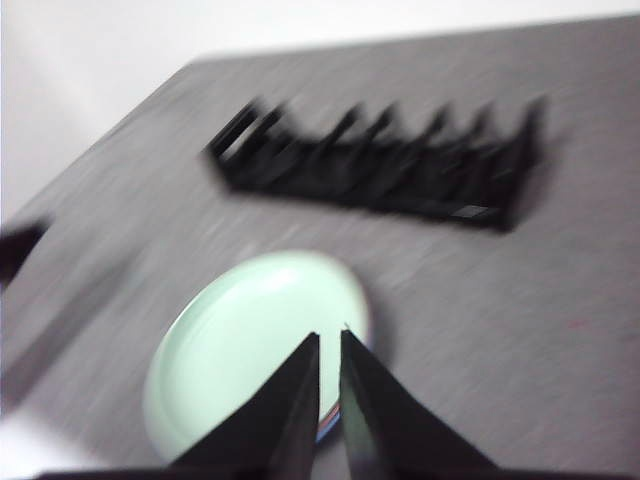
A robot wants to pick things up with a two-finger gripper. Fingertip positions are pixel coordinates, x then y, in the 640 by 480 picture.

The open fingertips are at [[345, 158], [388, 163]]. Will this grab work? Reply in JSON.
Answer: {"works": true}

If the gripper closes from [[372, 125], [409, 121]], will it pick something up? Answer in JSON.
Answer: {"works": false, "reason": "off_balance"}

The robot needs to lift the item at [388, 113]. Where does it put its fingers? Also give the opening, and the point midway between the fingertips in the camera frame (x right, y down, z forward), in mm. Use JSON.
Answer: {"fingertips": [[344, 159], [394, 157]], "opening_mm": 66, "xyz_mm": [48, -96, 540]}

